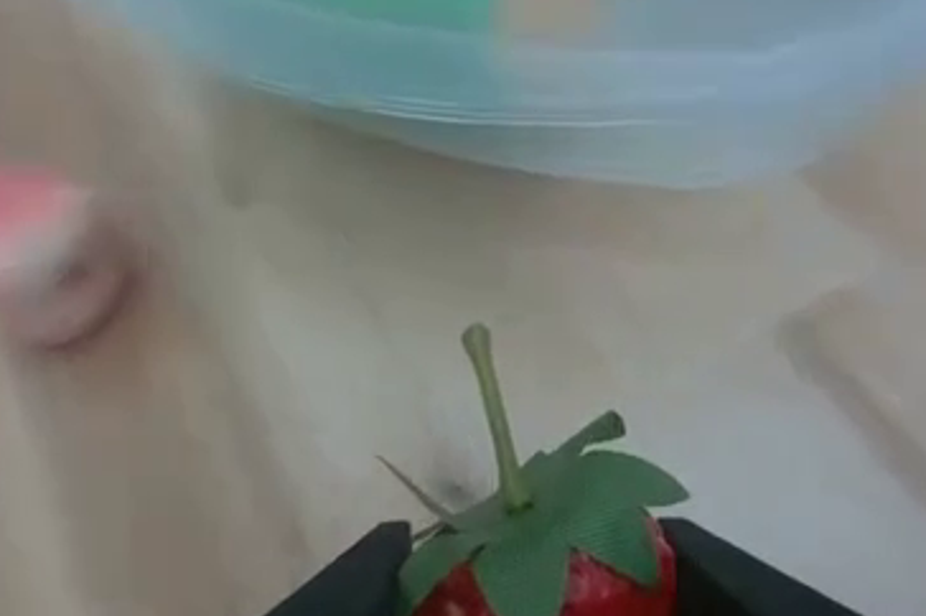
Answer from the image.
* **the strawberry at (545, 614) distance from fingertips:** 21 mm.
